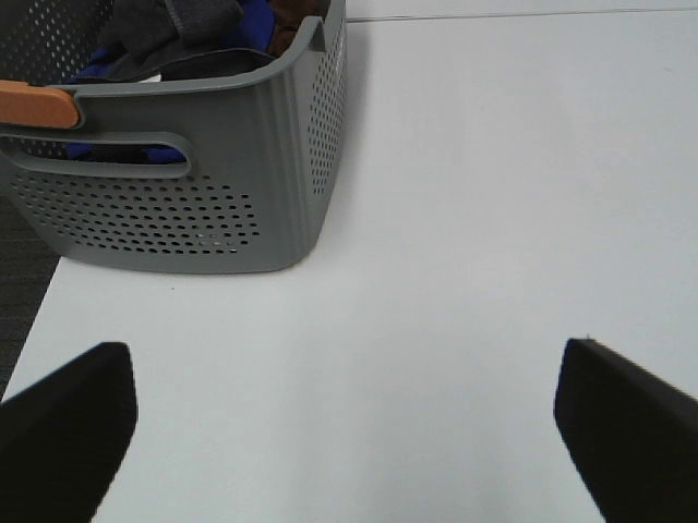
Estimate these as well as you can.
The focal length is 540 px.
<question>Toward which side of the photo does the orange handle grip near <34, 104> have to be moved to sit in line with the gripper?</question>
<answer>right</answer>
<question>On which side of the grey perforated basket near <218, 185> does the gripper appear in the picture, right or left?</question>
<answer>right</answer>
<question>Moving 40 cm along the pointing direction, do the gripper's fingertips overshoot the orange handle grip near <34, 104>?</question>
<answer>yes</answer>
<question>Image-space vertical direction needed to move the grey perforated basket near <218, 185> onto the orange handle grip near <34, 104>: up or down?</question>
<answer>up</answer>
<question>With a forward move of 60 cm, do the fingertips end up short of where they'd be level with the grey perforated basket near <218, 185>?</question>
<answer>no</answer>
